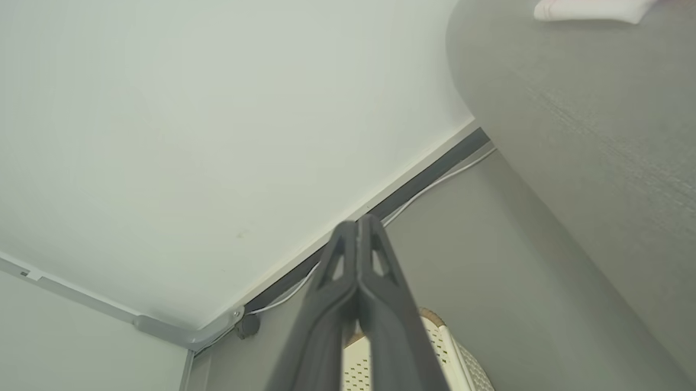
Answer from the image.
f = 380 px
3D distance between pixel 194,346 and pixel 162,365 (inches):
3.7
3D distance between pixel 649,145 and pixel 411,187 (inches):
26.2
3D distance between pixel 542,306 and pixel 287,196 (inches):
21.5
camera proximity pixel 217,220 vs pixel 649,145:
pixel 649,145
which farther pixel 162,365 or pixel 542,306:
pixel 162,365
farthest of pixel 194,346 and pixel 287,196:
pixel 194,346
